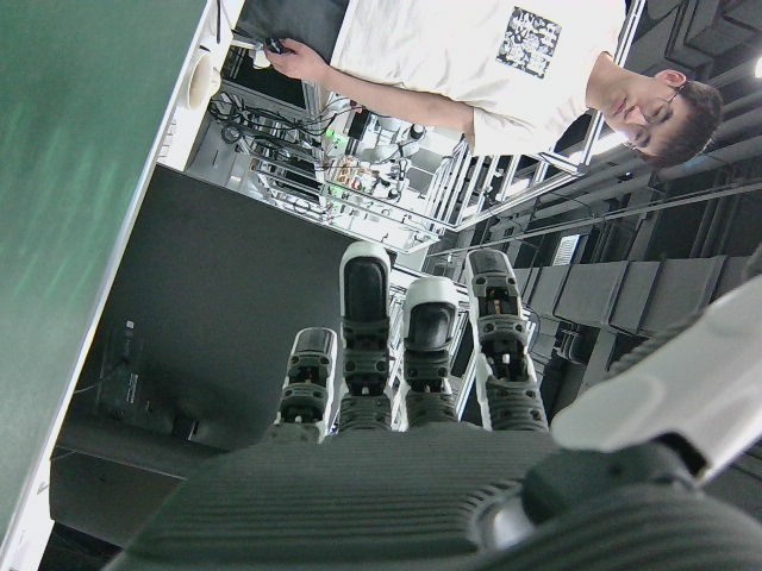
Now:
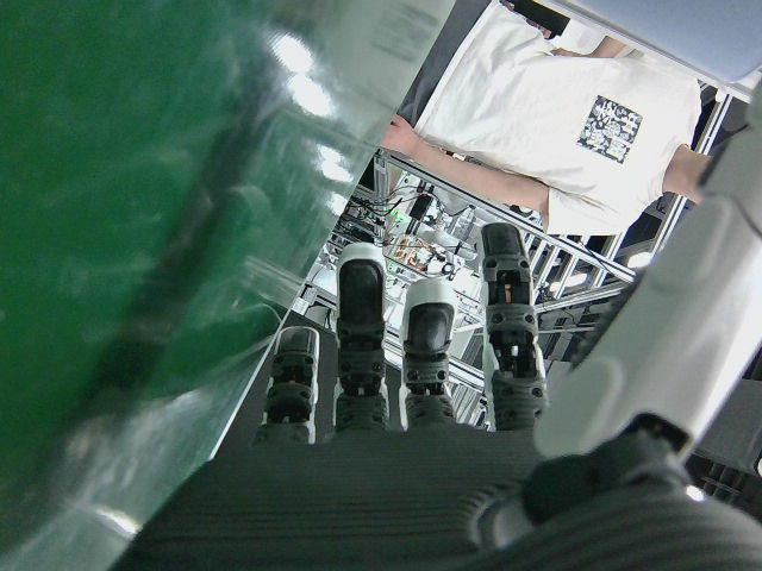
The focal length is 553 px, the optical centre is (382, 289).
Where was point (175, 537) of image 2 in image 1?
on the gripper
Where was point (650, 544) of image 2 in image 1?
on the gripper
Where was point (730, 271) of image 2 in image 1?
out of view
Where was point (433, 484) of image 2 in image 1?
on the gripper
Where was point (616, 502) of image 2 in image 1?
on the gripper
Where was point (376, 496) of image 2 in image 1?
on the gripper
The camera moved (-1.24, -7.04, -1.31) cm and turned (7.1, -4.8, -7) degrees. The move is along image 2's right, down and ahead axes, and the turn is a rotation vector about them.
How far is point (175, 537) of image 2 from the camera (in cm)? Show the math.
In image 1: it moves with the camera, so can't triangulate
Estimated depth ≈ 9.3 cm
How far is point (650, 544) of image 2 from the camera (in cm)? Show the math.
In image 1: it moves with the camera, so can't triangulate
Estimated depth ≈ 8.1 cm
